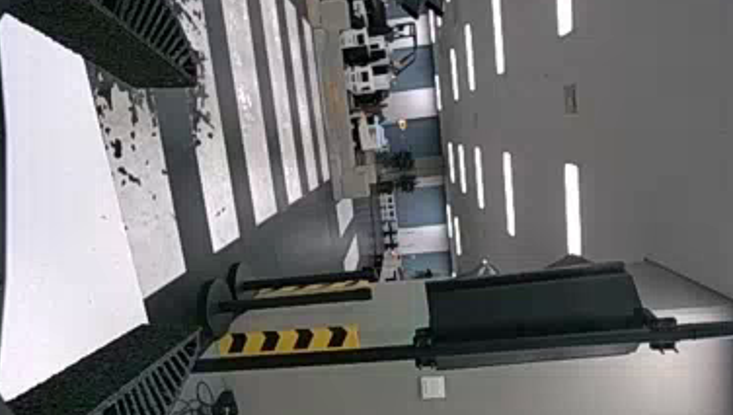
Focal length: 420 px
point column 47, row 92 range from camera	4.0 ft.
camera-nearest of point column 708, row 2 and point column 515, row 279	Point column 515, row 279.
distance camera to point column 231, row 363	5.0 ft.
depth at point column 433, row 338	5.0 ft.
distance camera to point column 579, row 69	11.9 ft.
